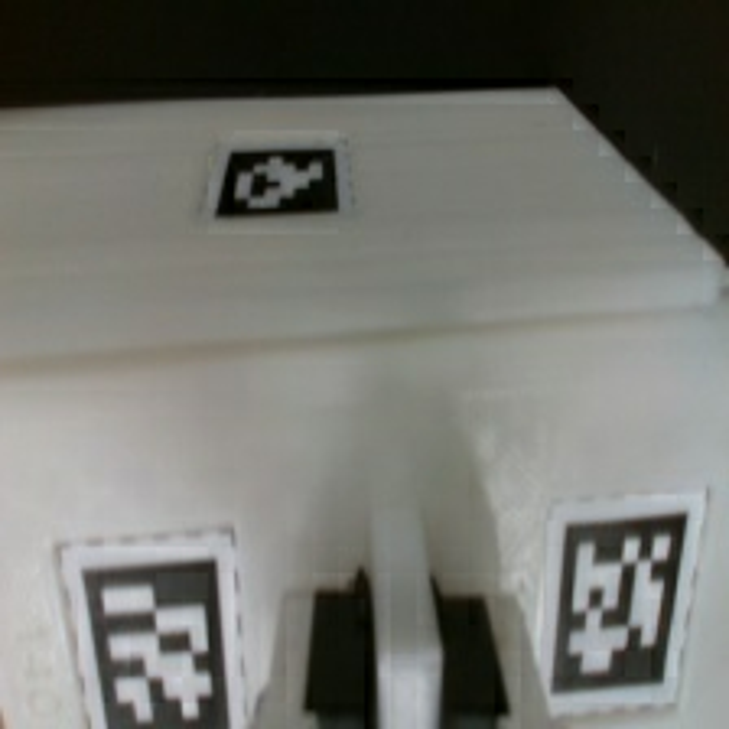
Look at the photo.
> please estimate depth for the surface at column 40, row 37
a: 10.9 centimetres b: 19.2 centimetres c: 33.8 centimetres
a: 10.9 centimetres
> distance camera the surface at column 24, row 40
a: 6.9 centimetres b: 4.4 centimetres c: 10.9 centimetres d: 17.0 centimetres
c: 10.9 centimetres
> Could you estimate how far the surface at column 652, row 40 is from the camera?
a: 12.2 centimetres b: 48.4 centimetres c: 24.3 centimetres
a: 12.2 centimetres
> How far does the surface at column 392, row 60 lie from the point of view of this shot?
a: 36.8 centimetres b: 65.0 centimetres c: 11.7 centimetres d: 20.8 centimetres
c: 11.7 centimetres
> Estimate how far from the lens the surface at column 219, row 47 is.
a: 19.3 centimetres b: 11.3 centimetres
b: 11.3 centimetres
> Could you tell me how far apart the surface at column 392, row 60 and the surface at column 24, row 40 really are?
a: 7.9 centimetres b: 4.5 centimetres c: 2.6 centimetres
a: 7.9 centimetres
> Compute the depth of the surface at column 603, row 60 in camera coordinates.
a: 12.2 centimetres b: 25.1 centimetres
a: 12.2 centimetres
> i need the depth for the surface at column 229, row 89
a: 19.1 centimetres b: 11.5 centimetres
b: 11.5 centimetres
